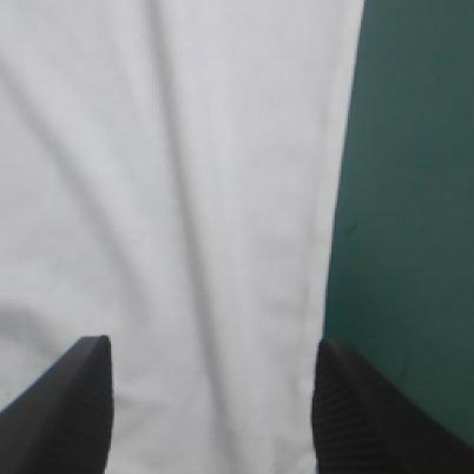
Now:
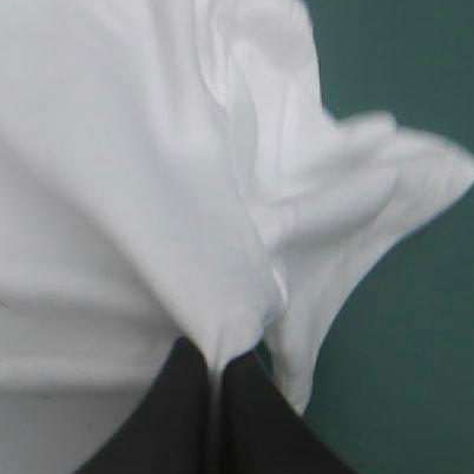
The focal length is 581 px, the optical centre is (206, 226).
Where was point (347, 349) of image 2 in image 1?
out of view
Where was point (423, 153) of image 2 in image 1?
out of view
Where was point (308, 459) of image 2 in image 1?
on the gripper
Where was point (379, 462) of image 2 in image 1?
out of view
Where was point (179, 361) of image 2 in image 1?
on the gripper
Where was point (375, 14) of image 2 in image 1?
out of view
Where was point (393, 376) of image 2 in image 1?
out of view
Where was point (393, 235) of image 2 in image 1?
out of view
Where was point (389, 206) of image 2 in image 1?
out of view
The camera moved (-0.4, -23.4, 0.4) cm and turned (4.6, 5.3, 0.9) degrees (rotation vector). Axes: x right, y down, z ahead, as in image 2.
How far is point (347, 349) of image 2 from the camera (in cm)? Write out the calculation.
Match in image 1: out of view, so can't triangulate
Depth by eye ≈ 30.2 cm
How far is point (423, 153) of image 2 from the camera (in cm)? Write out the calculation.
Match in image 1: out of view, so can't triangulate
Depth by eye ≈ 30.5 cm
